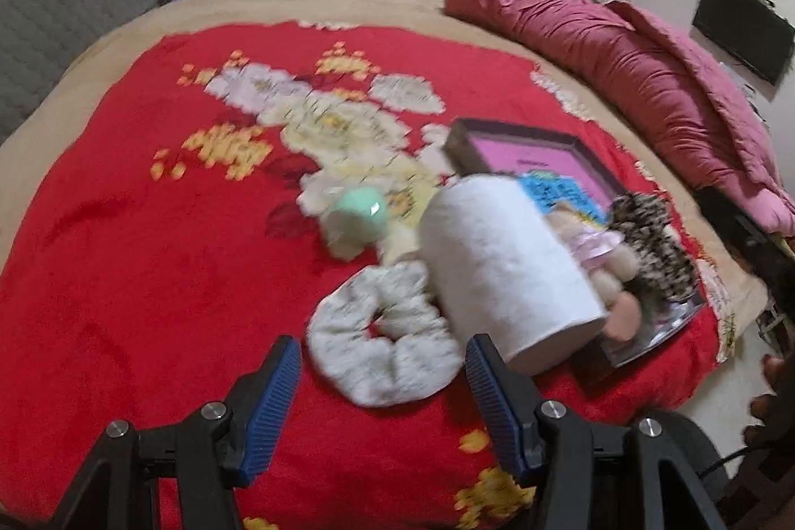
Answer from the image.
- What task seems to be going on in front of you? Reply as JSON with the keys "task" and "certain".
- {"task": "handling or sorting small items on a bed", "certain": false}
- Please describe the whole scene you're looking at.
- Your two gripper jaws reach over a bed spread with a red floral blanket. A pale scrunchie, a white roll and a small mint-green object lie on it, beside an open box holding a small teddy bear and a spotted item. Folded pink bedding lies at the far right edge.
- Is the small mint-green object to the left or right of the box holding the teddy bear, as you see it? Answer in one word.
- Left
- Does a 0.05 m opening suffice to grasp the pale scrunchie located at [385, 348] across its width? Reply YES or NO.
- NO
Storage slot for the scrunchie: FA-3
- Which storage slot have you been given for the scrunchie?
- Slot FA-3
